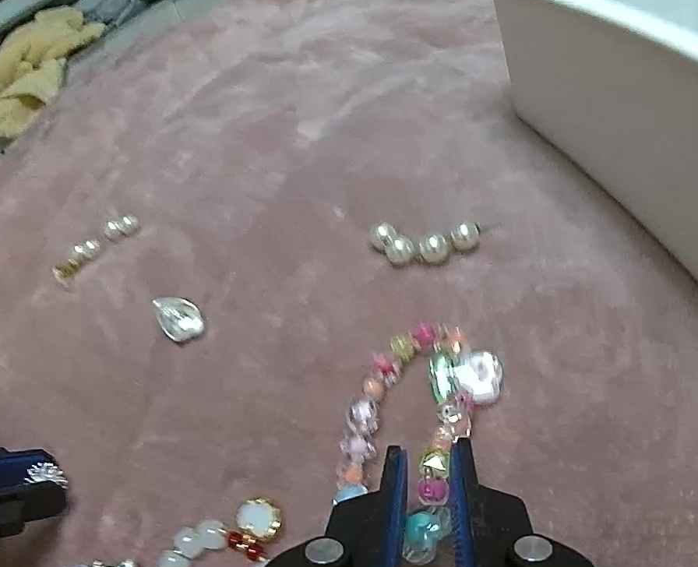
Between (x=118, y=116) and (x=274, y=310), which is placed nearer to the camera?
(x=274, y=310)

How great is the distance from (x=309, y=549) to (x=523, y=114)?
0.837 feet

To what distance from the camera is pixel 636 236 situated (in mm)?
178

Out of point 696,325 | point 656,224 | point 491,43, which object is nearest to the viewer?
point 696,325

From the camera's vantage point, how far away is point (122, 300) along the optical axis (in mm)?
236

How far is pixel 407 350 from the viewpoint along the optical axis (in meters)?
0.17

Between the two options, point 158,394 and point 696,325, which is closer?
point 696,325

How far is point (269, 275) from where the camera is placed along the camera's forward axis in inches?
8.71

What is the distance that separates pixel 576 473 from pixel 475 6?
1.481 ft

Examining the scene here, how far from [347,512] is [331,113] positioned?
284mm

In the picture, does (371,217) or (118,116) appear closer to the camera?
(371,217)

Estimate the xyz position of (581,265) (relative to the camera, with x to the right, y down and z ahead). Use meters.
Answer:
(0.092, -0.008, 0.175)

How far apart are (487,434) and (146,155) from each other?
0.32m

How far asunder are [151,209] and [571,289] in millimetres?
240

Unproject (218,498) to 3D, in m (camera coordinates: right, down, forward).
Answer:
(-0.050, 0.076, 0.157)

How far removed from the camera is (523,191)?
21.3cm

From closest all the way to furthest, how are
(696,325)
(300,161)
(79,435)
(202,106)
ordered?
(696,325) < (79,435) < (300,161) < (202,106)

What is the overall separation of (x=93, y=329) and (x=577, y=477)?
0.23 meters

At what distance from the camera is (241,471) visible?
0.16 meters

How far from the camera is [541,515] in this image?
0.396 ft

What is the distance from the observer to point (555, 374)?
0.15 meters

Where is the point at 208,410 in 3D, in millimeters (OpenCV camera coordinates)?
(-58, 49, 182)

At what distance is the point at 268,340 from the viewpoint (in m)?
0.20
